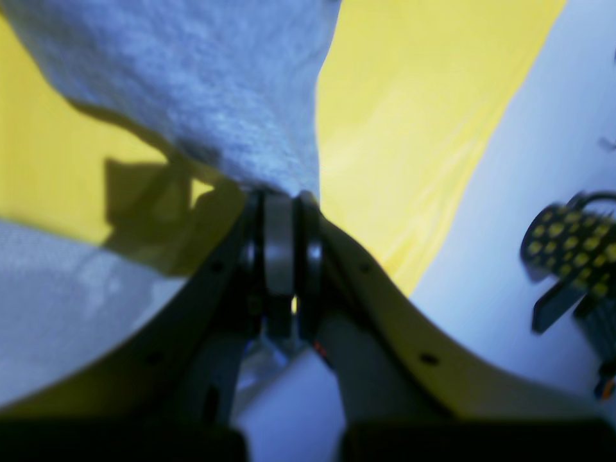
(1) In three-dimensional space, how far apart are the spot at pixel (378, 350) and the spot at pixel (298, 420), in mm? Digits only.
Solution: 296
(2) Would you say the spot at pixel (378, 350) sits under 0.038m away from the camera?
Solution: Nope.
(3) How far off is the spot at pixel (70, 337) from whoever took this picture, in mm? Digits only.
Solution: 195
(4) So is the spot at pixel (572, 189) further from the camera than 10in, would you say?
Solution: Yep.
